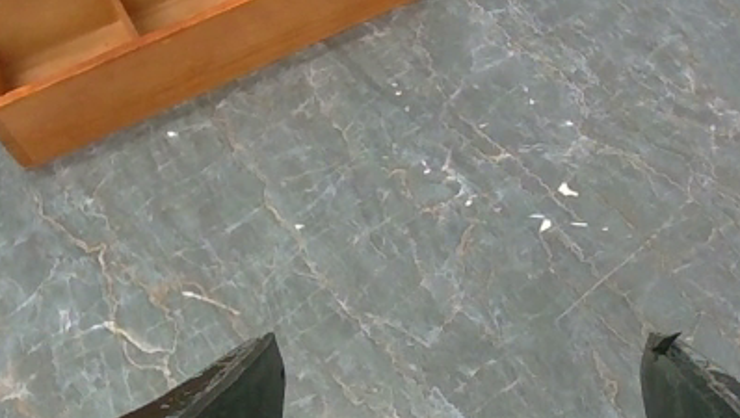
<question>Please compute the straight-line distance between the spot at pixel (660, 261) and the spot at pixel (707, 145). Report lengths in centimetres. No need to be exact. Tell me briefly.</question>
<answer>I'd say 8 cm.</answer>
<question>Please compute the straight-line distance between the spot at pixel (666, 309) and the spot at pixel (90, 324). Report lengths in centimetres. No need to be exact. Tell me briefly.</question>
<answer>I'd say 28 cm.</answer>
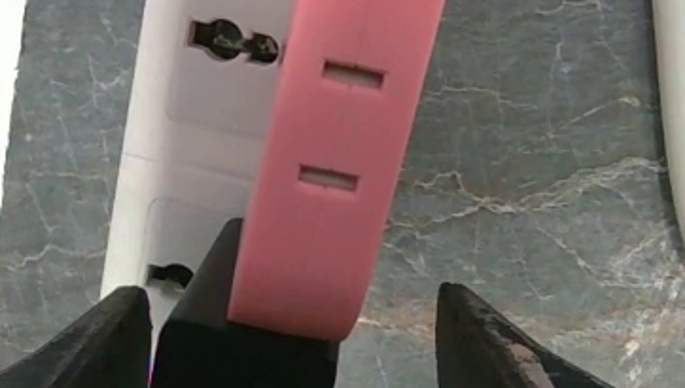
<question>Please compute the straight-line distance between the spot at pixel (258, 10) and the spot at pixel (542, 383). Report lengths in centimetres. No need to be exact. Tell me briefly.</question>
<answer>I'd say 9 cm.</answer>
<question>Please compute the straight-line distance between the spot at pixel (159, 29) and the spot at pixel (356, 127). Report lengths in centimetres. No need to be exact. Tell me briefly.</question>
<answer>I'd say 7 cm.</answer>
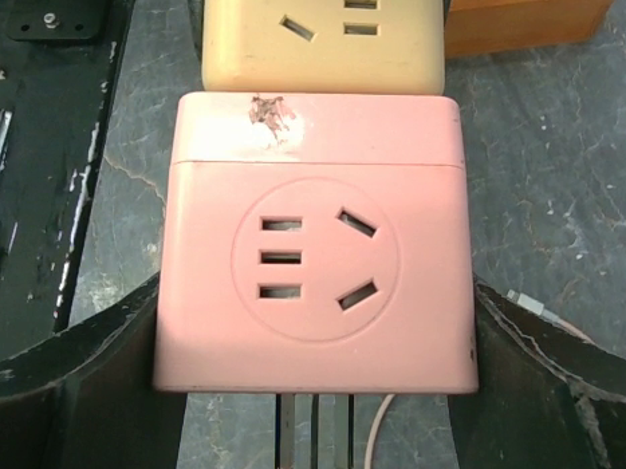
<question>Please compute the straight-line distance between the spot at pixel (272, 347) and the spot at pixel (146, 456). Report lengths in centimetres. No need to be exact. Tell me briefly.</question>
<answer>I'd say 3 cm.</answer>
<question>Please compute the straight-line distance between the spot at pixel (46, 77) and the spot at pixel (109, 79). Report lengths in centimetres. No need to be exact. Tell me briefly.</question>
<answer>I'd say 4 cm.</answer>
